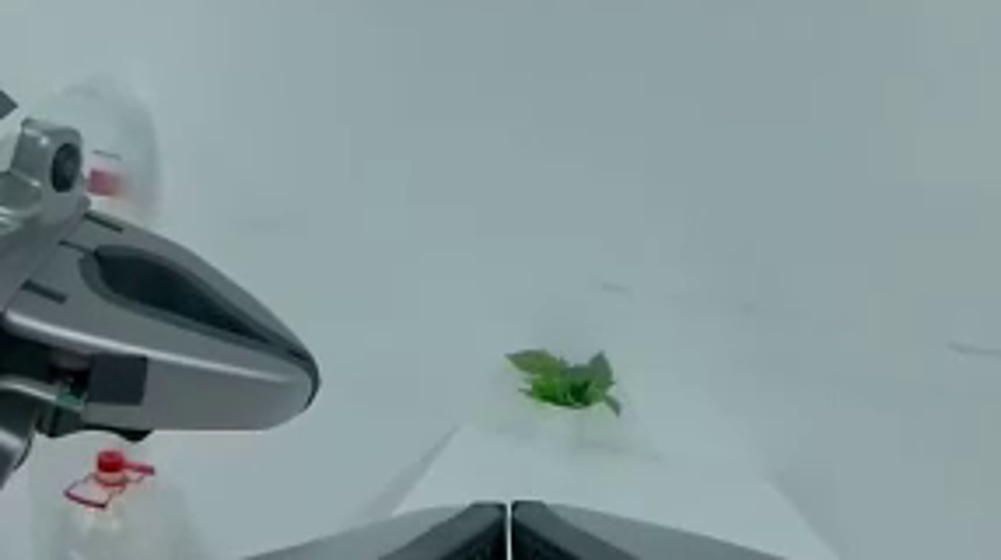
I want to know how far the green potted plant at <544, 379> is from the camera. Somewhere near 0.900 meters.
